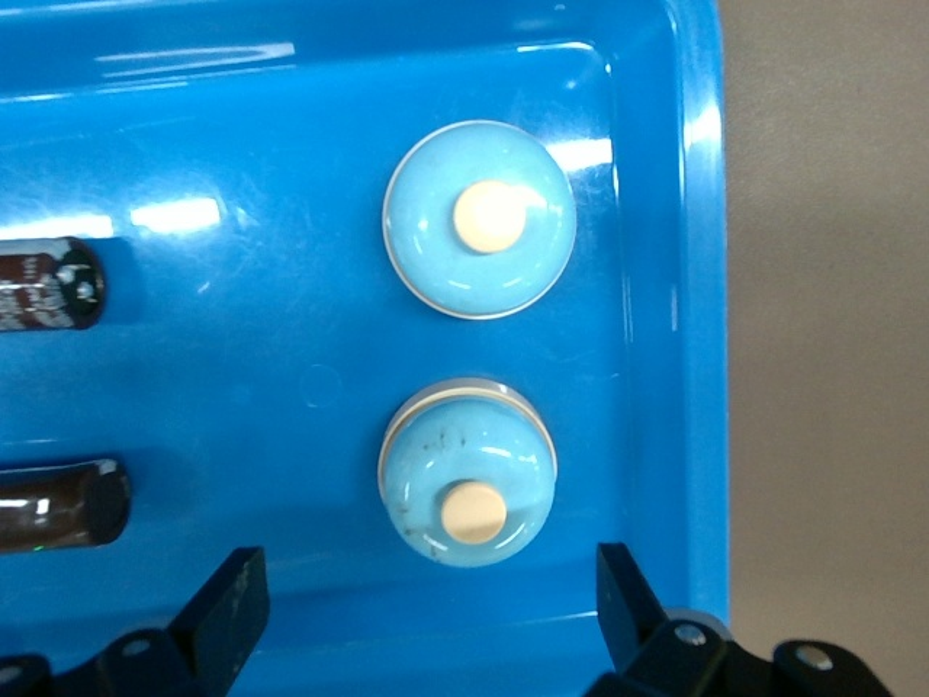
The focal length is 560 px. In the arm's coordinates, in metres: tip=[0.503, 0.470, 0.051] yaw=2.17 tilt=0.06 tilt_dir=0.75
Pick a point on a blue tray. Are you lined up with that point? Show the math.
Blue tray: pixel (221, 141)
Where the gripper would land: (432, 530)
Gap right in the image: about -0.070 m
Gap up in the image: about 0.124 m
Image right, in the arm's axes = (cos(yaw), sin(yaw)) = (cos(2.17), sin(2.17)) = (-0.564, 0.826)
Image up, in the arm's axes = (-sin(yaw), cos(yaw)) = (-0.826, -0.564)
Move = gap right * image right + gap up * image up = -0.070 * (-0.564, 0.826) + 0.124 * (-0.826, -0.564) = (-0.063, -0.128) m
New position = tip + move = (0.503, 0.470) + (-0.063, -0.128) = (0.440, 0.342) m
Length of the move = sqrt((-0.063)^2 + (-0.128)^2) = 0.143 m
Lined up (within 0.02 m)? 0.143 >= 0.02, so no
